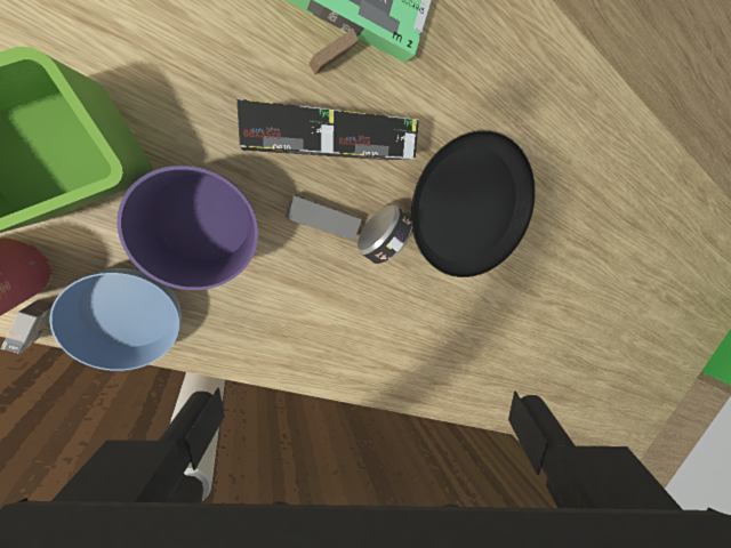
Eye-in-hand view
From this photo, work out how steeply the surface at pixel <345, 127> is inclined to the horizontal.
0°

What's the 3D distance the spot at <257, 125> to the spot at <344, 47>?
15.4 cm

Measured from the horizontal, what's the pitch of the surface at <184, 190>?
0°

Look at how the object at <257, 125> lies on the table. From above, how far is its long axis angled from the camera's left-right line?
3°

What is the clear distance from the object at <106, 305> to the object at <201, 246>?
2.5 cm

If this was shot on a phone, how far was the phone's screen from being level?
26°

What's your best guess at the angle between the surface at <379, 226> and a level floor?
90°

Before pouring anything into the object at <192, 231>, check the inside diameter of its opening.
12.6 cm

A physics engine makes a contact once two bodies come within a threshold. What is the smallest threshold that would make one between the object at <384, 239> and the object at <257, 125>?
6.1 cm

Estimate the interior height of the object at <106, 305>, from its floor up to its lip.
4.1 cm

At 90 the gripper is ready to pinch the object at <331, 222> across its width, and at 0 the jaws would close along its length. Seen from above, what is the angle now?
21°

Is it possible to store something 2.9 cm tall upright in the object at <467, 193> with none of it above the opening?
nope

